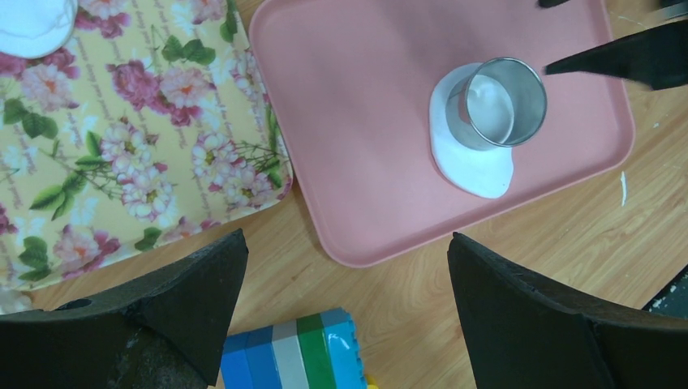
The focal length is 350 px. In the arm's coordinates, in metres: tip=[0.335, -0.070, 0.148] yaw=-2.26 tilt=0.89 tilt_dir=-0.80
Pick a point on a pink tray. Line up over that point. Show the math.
Pink tray: pixel (357, 56)
Going straight down, the gripper lands at: (324, 216)
Error right in the image ≈ 0.025 m
Error up in the image ≈ 0.132 m
Image right, in the arm's axes = (cos(yaw), sin(yaw)) = (cos(-2.26), sin(-2.26)) = (-0.636, -0.772)
Image up, in the arm's axes = (-sin(yaw), cos(yaw)) = (0.772, -0.636)
Move = error right * image right + error up * image up = 0.025 * (-0.636, -0.772) + 0.132 * (0.772, -0.636) = (0.086, -0.103) m
New position = tip + move = (0.335, -0.070) + (0.086, -0.103) = (0.421, -0.173) m
Distance to move = sqrt(0.086^2 + (-0.103)^2) = 0.134 m
Lined up before the move (within 0.02 m)? 0.134 >= 0.02, so no
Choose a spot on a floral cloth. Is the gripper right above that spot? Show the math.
Floral cloth: pixel (144, 158)
Going straight down, the gripper lands at: (324, 216)
Error right in the image ≈ -0.136 m
Error up in the image ≈ 0.044 m
Image right, in the arm's axes = (cos(yaw), sin(yaw)) = (cos(-2.26), sin(-2.26)) = (-0.636, -0.772)
Image up, in the arm's axes = (-sin(yaw), cos(yaw)) = (0.772, -0.636)
Move = error right * image right + error up * image up = -0.136 * (-0.636, -0.772) + 0.044 * (0.772, -0.636) = (0.120, 0.077) m
New position = tip + move = (0.335, -0.070) + (0.120, 0.077) = (0.455, 0.007) m
Distance to move = sqrt(0.120^2 + 0.077^2) = 0.143 m
Lined up (within 0.02 m)? 0.143 >= 0.02, so no
